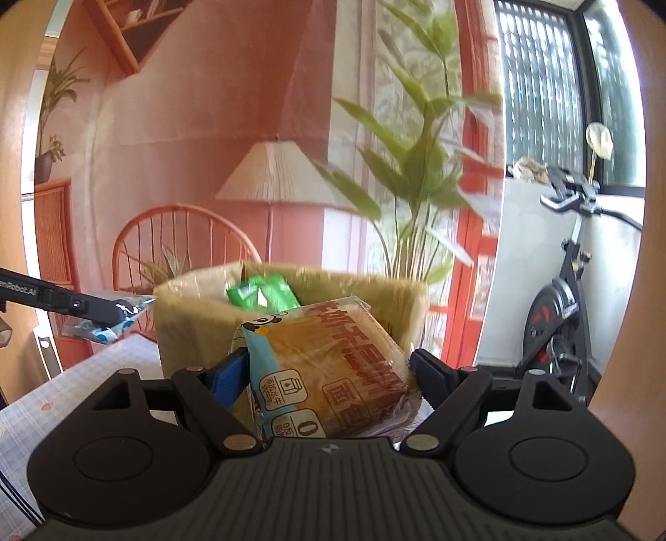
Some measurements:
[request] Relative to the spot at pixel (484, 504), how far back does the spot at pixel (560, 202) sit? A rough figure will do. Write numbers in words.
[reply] Seven hundred sixty-eight millimetres.
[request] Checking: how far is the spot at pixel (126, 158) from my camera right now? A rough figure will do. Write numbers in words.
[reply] Five hundred forty-nine millimetres.
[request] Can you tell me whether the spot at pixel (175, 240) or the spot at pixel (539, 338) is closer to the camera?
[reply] The spot at pixel (175, 240).
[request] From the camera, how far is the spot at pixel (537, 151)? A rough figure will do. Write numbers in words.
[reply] One thousand three hundred ninety-seven millimetres.
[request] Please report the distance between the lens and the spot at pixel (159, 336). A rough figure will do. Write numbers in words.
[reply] Three hundred twenty-nine millimetres.
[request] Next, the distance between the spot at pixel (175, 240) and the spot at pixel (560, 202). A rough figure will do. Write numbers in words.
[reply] One thousand one hundred twenty-nine millimetres.
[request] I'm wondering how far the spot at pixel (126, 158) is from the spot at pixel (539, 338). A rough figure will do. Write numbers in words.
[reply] One thousand five hundred fifty-four millimetres.
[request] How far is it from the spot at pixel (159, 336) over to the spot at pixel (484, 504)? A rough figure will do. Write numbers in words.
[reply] Three hundred seventy-five millimetres.
